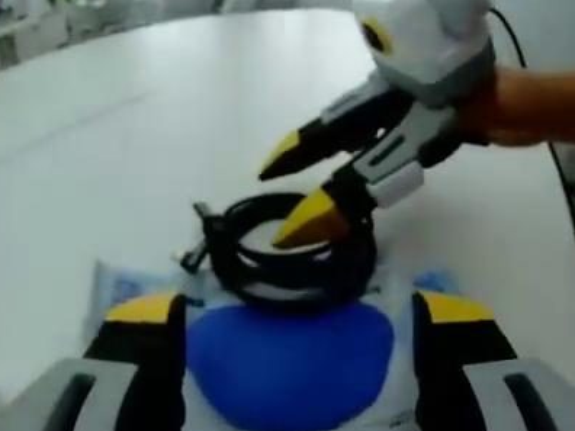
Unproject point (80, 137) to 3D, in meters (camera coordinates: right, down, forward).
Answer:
(-0.241, -0.080, 0.291)

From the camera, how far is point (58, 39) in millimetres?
1946

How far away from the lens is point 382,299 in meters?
0.18

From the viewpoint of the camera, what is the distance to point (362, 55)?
65.1cm

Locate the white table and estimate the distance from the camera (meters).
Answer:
(96,153), 0.271 meters

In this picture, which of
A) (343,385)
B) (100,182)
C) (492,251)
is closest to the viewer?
(343,385)

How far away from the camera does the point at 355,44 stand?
0.76 metres

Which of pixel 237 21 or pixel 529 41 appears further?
pixel 529 41

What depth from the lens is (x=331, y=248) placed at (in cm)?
18.4

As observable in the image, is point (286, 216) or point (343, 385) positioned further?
point (286, 216)

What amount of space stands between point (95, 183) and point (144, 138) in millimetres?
84

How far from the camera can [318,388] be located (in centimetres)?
13.0

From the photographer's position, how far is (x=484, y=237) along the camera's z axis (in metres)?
0.23

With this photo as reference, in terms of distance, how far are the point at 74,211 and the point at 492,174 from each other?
0.42 metres

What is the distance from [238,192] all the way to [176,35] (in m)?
0.72

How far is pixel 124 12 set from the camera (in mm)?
1961

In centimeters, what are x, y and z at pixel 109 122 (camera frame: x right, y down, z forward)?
(-21.8, -10.4, 31.8)

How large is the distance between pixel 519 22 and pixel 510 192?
6.459ft
